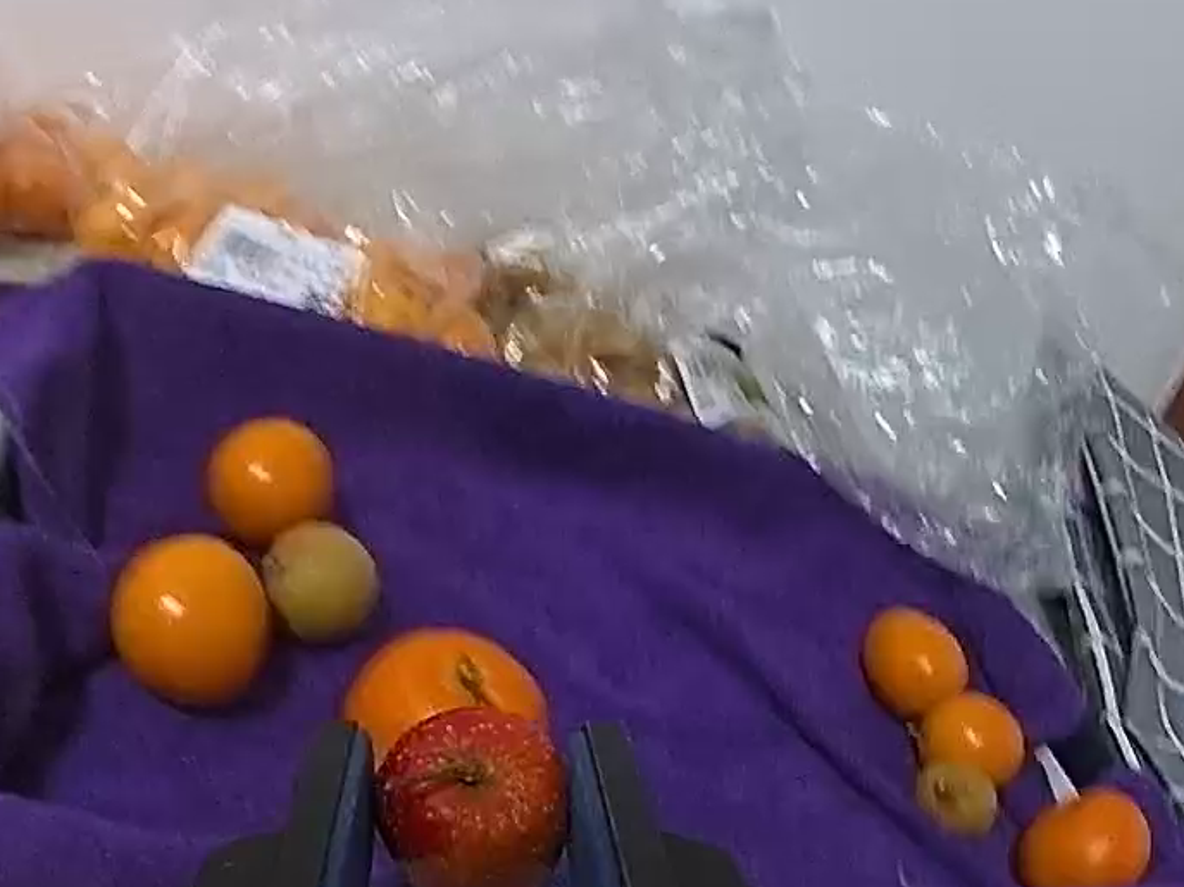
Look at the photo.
**Question:** If someone behind the camera can't find the small red apple at (467, 782), should I say check to the left or right of the orange at (190, 620)?
**Answer:** right

**Question:** Scanning the picture left to right like English text, which would you reach first, the small red apple at (467, 782) or the orange at (190, 620)?
**Answer:** the orange

**Question:** If a radar at the camera scanned the scene, which of the small red apple at (467, 782) or the orange at (190, 620) would give the longer echo delay?
**Answer:** the orange

